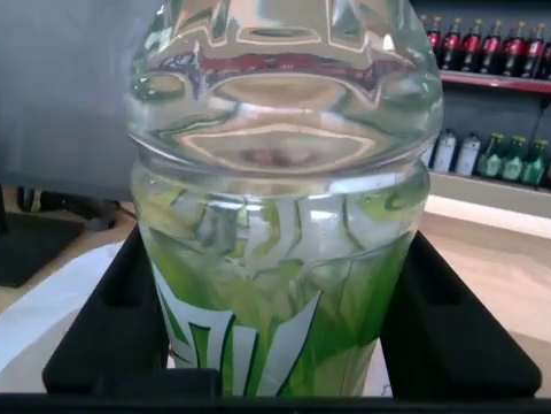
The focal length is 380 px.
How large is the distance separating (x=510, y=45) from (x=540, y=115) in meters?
0.345

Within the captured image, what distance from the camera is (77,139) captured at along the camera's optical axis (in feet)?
1.424

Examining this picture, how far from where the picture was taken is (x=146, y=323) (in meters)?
0.074

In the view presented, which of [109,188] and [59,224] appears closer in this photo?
[109,188]

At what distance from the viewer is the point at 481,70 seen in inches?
57.71

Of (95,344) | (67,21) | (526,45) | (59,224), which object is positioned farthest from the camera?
(526,45)

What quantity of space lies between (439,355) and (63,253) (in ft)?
1.761

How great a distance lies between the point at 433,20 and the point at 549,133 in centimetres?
65.2

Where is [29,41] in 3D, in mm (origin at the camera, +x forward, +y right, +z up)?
(420, -291, 195)

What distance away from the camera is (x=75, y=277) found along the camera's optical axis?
0.205m

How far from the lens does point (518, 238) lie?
459 millimetres

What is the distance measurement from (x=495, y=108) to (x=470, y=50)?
30.1 cm

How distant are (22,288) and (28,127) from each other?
7.58 inches

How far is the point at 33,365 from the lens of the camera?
0.177m

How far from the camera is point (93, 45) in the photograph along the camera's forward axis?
1.390ft

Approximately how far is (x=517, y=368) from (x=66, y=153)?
480mm

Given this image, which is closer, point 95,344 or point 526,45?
point 95,344

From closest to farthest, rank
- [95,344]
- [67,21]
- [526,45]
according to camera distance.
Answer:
1. [95,344]
2. [67,21]
3. [526,45]

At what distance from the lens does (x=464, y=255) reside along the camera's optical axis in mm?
481

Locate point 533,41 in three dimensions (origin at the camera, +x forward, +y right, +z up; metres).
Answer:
(1.390, 0.892, 0.574)

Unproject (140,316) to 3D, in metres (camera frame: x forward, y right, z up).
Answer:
(0.074, -0.027, -0.022)

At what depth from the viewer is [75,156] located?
0.437 m

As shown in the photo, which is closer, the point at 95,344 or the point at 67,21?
the point at 95,344
